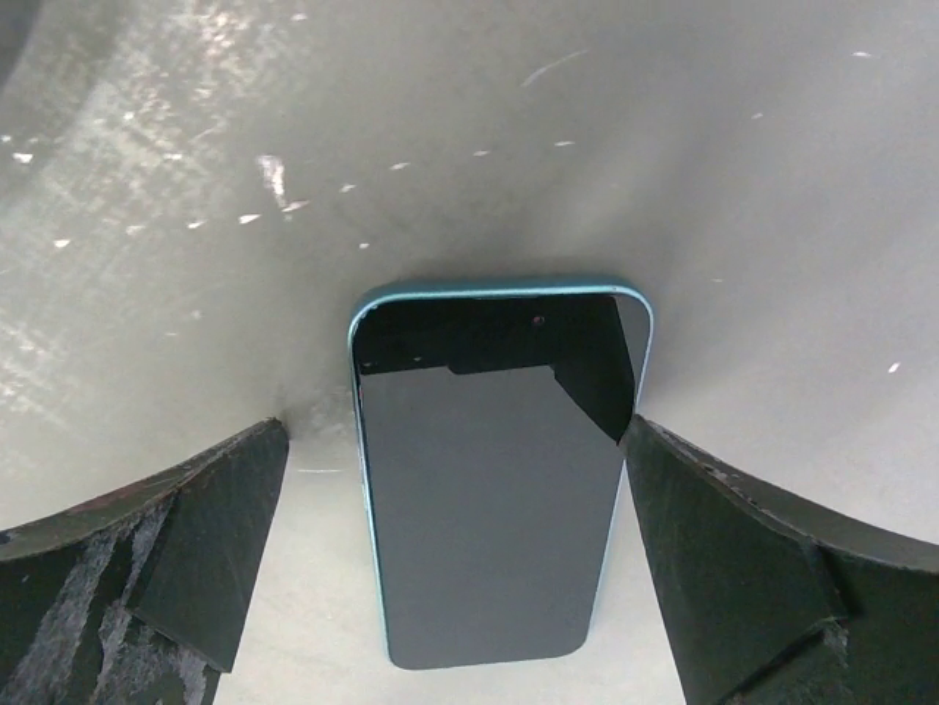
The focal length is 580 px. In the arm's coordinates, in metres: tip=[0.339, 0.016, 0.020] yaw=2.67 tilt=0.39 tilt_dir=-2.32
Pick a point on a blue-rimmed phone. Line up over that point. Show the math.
Blue-rimmed phone: pixel (496, 388)
Where the gripper would land: (452, 420)
Gap right in the image ≈ 0.012 m
Gap up in the image ≈ 0.009 m
Image right, in the arm's axes = (cos(yaw), sin(yaw)) = (cos(2.67), sin(2.67)) = (-0.891, 0.454)
Image up, in the arm's axes = (-sin(yaw), cos(yaw)) = (-0.454, -0.891)
Move = gap right × image right + gap up × image up = 0.012 × (-0.891, 0.454) + 0.009 × (-0.454, -0.891) = (-0.015, -0.003) m
Goal = tip + move = (0.339, 0.016) + (-0.015, -0.003) = (0.324, 0.013) m
Length of the move = √((-0.015)² + (-0.003)²) = 0.015 m
Lined up to begin with (within 0.02 m)? 0.015 < 0.02, so yes
